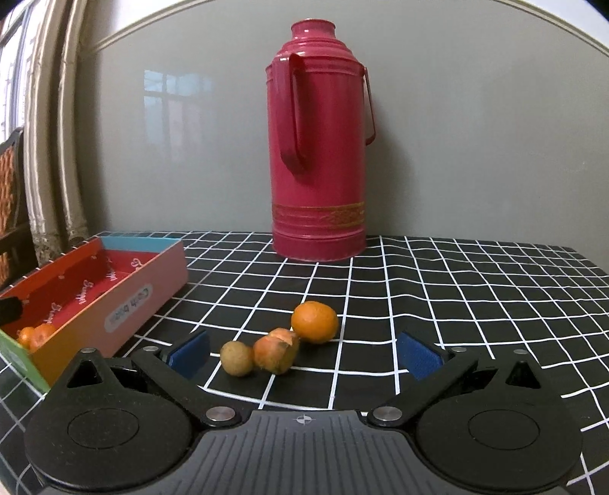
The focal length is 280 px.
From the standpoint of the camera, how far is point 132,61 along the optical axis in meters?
0.469

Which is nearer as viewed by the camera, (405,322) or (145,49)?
(405,322)

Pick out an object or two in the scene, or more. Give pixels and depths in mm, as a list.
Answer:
- orange (315,322): 223 mm
- peeling orange-brown fruit (277,350): 193 mm
- checked tablecloth (438,289): 315 mm

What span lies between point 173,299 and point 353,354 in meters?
0.219

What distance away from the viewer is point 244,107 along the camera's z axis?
482 mm

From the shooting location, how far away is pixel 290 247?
41.1 cm

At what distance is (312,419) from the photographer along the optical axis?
0.184ft

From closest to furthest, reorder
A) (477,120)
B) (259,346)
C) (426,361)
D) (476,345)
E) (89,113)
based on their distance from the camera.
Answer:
(426,361), (259,346), (476,345), (477,120), (89,113)

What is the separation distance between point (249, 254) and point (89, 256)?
10.03 inches

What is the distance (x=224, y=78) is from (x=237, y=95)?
5.3 centimetres

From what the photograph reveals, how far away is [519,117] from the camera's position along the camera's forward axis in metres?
0.374

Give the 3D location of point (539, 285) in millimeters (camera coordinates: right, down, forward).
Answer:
(338, 31, 300)

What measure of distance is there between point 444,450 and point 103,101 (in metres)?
0.868

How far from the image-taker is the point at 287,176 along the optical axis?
37.0 centimetres

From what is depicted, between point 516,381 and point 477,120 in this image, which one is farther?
point 477,120

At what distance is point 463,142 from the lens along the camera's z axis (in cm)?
42.5

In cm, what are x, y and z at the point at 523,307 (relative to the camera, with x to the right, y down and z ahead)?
(26.2, 5.2, 25.9)

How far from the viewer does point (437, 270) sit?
14.20 inches
